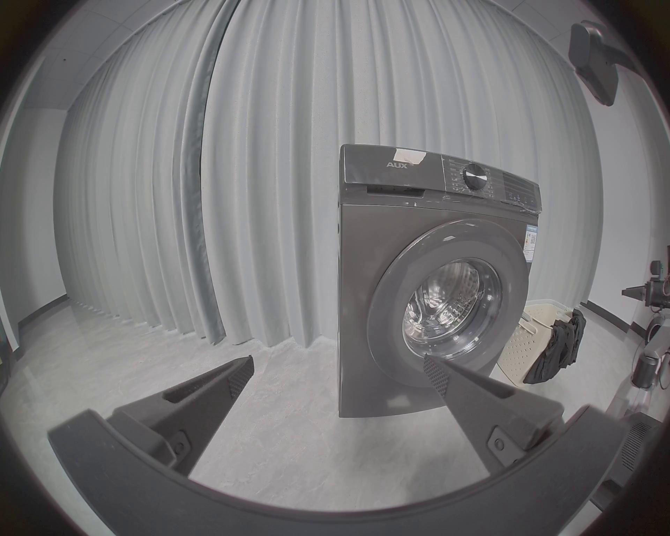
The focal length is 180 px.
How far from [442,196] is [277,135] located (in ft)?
2.357

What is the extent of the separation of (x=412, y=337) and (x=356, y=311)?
0.215 meters

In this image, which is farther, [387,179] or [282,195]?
[282,195]

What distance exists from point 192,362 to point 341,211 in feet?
3.539

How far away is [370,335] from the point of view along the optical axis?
397 mm

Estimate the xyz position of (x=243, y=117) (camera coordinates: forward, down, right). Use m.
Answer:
(0.628, -0.690, -0.418)

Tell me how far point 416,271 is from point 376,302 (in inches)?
4.14

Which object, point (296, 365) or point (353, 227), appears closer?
point (353, 227)

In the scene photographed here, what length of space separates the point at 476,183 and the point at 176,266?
1.349 meters

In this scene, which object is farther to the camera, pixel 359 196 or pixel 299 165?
pixel 299 165

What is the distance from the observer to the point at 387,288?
0.366 meters

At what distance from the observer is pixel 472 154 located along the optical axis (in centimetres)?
67.8

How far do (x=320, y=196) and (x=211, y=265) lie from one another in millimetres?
618

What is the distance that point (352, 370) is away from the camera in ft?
1.536

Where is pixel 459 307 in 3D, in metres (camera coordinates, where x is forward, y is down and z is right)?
(0.508, 0.127, 0.401)

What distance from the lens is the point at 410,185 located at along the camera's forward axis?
32.6cm

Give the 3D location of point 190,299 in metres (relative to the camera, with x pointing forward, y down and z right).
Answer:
(0.849, 0.178, -0.810)

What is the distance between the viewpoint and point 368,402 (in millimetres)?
515

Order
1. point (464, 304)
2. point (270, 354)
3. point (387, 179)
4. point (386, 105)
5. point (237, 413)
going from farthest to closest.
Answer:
point (270, 354), point (386, 105), point (237, 413), point (464, 304), point (387, 179)

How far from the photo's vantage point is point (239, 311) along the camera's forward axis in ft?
3.013

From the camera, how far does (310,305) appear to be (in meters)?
0.927

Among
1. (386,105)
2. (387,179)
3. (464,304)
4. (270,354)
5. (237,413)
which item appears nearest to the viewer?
(387,179)

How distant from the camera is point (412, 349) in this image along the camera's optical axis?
1.438 feet
